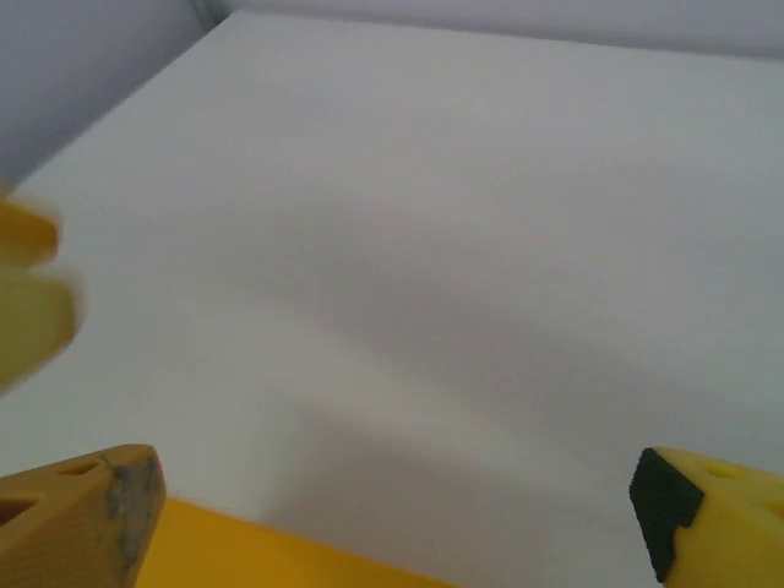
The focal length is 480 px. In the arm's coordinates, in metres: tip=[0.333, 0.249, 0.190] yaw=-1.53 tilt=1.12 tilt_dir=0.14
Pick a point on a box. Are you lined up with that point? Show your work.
Box: at (245, 557)
Where the gripper would land, going straight down: (474, 581)
Error right in the picture ≈ -0.123 m
Error up in the picture ≈ 0.014 m
Picture right, in the arm's axes = (cos(yaw), sin(yaw)) = (cos(-1.53), sin(-1.53)) = (0.041, -0.999)
Picture up, in the arm's axes = (-sin(yaw), cos(yaw)) = (0.999, 0.041)
Move = error right · picture right + error up · picture up = -0.123 · (0.041, -0.999) + 0.014 · (0.999, 0.041) = (0.009, 0.123) m
New position = tip + move = (0.333, 0.249) + (0.009, 0.123) = (0.342, 0.372) m
Length of the move = √(0.009² + 0.123²) = 0.123 m
Lined up (within 0.02 m)? 0.123 ≥ 0.02, so no
